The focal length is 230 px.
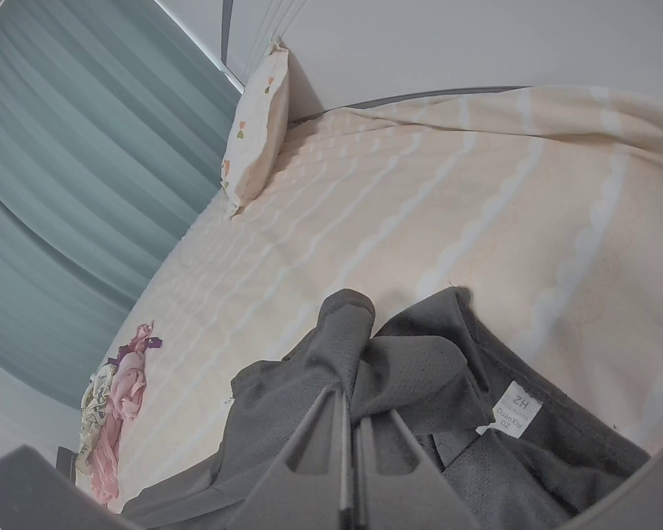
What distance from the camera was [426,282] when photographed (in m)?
0.163

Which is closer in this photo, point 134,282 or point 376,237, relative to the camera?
point 376,237

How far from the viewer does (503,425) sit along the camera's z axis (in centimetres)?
8.3

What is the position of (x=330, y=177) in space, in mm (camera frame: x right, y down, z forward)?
(-2, -140, 365)

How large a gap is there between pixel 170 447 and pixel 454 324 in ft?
1.248

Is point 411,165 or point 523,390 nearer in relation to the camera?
point 523,390

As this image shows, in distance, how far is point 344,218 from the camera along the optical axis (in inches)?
10.87

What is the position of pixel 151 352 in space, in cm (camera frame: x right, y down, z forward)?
(-43.8, 21.0, 47.0)

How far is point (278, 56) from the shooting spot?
0.426 metres

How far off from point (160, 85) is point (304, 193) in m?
1.422

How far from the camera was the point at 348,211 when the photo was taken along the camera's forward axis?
281mm

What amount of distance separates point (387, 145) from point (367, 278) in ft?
0.727

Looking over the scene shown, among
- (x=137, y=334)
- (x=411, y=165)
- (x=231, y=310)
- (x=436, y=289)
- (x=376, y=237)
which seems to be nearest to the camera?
(x=436, y=289)

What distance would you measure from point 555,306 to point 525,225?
0.216 ft

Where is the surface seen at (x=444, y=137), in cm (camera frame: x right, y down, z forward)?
(13.4, -15.4, 24.3)

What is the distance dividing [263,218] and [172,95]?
133.5 cm

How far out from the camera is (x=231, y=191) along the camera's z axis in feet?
1.792

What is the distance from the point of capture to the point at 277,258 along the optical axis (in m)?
0.311

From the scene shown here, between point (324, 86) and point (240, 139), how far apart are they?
236 mm

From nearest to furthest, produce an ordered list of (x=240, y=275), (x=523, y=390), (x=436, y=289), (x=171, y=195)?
1. (x=523, y=390)
2. (x=436, y=289)
3. (x=240, y=275)
4. (x=171, y=195)

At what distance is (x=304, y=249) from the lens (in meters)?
0.287

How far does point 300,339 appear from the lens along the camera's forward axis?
205 mm
